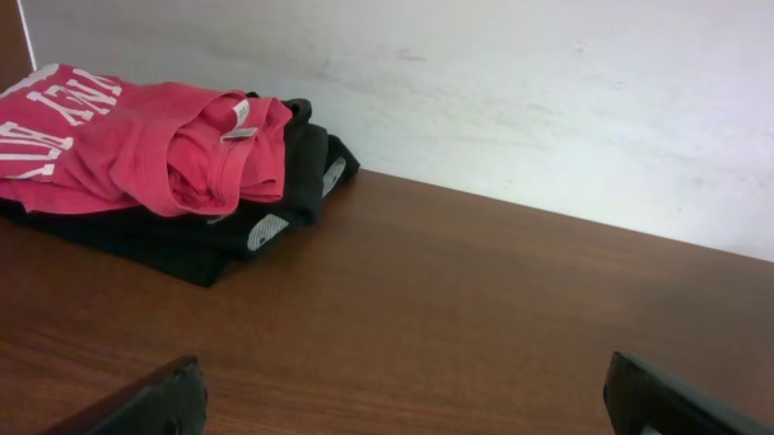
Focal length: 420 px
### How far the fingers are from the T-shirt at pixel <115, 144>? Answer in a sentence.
That's about 33.6 centimeters.

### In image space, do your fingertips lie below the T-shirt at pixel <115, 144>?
Yes.

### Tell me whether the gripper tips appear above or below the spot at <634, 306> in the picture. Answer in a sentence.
The gripper tips appear below the spot at <634, 306> in the picture.

